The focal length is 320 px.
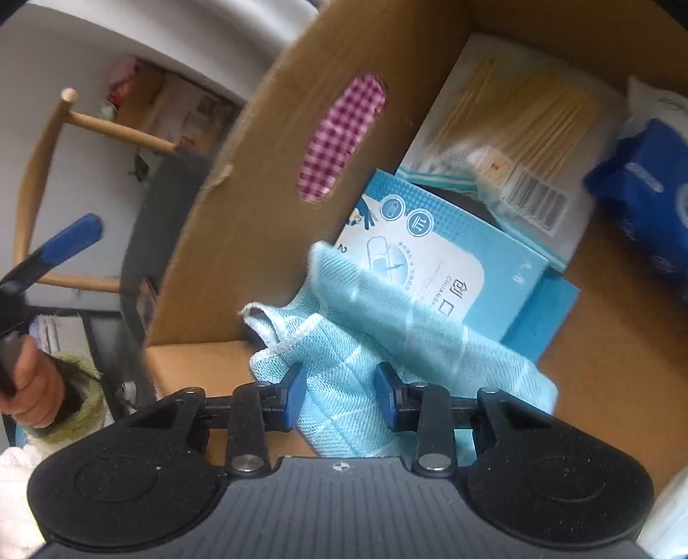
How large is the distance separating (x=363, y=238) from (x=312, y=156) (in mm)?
56

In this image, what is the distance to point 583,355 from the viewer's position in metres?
0.12

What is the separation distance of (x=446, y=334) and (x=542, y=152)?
106mm

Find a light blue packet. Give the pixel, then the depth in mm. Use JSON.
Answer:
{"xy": [456, 258], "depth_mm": 149}

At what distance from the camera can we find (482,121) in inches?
5.74

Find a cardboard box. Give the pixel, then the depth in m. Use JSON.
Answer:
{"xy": [258, 207], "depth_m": 0.139}

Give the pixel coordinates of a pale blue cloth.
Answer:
[387,327]

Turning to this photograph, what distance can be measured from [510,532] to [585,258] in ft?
0.46

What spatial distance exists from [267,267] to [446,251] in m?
0.09

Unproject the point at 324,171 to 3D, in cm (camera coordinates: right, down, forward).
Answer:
(-0.9, -6.1, 15.2)

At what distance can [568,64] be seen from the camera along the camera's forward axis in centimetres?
10.7

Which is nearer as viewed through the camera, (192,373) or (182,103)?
(192,373)

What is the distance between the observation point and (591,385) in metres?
0.12

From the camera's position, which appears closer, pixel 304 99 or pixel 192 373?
pixel 304 99

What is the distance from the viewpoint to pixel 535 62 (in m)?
0.12

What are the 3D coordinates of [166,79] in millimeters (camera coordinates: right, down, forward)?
(-613, -744, 804)

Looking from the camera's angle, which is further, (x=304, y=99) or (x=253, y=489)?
(x=304, y=99)

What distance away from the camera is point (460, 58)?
0.492ft

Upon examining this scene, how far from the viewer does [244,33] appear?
663mm

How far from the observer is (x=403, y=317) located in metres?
0.14
